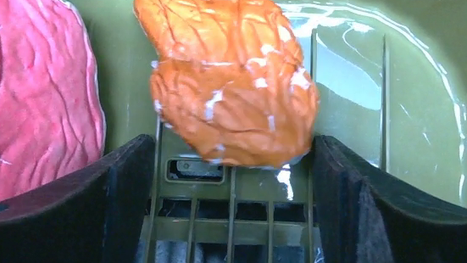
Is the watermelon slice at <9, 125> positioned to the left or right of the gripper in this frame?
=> left
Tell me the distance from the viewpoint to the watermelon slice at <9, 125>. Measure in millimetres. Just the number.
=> 103
